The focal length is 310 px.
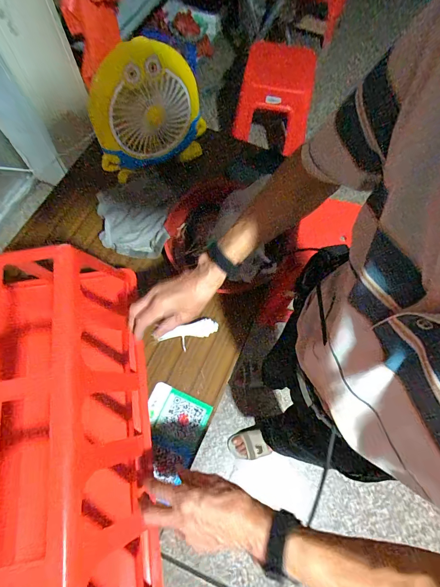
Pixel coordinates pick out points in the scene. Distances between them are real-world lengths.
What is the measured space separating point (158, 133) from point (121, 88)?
14.3cm

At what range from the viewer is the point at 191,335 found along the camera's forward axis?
25.26 inches

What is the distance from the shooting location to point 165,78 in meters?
0.628

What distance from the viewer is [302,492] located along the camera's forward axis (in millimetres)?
1173

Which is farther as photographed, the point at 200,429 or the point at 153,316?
the point at 200,429

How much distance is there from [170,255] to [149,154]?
0.284m

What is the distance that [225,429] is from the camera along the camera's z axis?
127.7 centimetres

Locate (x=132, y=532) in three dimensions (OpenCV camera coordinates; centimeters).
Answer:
(-15.3, 41.6, 54.3)

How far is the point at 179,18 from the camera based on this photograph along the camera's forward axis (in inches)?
21.91

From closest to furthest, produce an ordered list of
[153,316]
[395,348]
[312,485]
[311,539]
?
[395,348]
[311,539]
[153,316]
[312,485]

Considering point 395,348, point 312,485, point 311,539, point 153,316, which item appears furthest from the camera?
point 312,485

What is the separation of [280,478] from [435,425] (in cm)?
115.0

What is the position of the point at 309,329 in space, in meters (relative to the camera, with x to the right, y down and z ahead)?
(0.126, 0.051, 0.439)

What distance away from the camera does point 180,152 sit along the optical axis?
81.0cm

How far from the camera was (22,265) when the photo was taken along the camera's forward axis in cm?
57.3

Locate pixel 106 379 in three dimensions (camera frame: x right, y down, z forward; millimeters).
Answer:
(-225, 170, 617)

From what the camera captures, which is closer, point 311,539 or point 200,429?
point 311,539

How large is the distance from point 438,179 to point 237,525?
0.395 meters

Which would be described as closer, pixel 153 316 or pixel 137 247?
pixel 153 316

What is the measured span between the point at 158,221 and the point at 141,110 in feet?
0.753

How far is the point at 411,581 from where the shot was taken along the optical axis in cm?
28.2

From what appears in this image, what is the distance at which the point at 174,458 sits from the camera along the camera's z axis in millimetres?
571

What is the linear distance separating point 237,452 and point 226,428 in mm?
100
